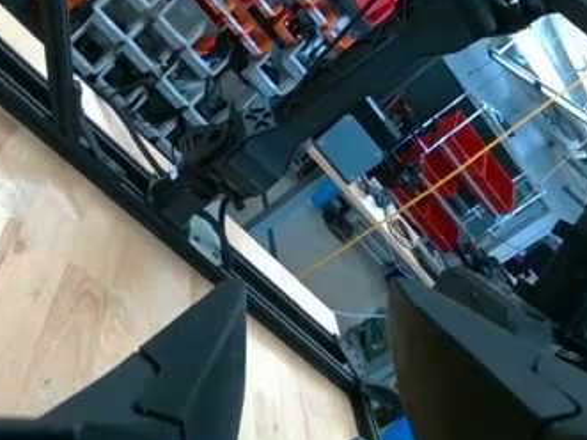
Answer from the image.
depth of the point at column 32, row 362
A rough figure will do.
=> 37 centimetres
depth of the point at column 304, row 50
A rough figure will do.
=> 212 centimetres
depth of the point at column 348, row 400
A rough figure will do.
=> 78 centimetres
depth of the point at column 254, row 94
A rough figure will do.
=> 220 centimetres
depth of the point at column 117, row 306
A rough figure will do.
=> 49 centimetres
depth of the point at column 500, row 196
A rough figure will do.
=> 429 centimetres
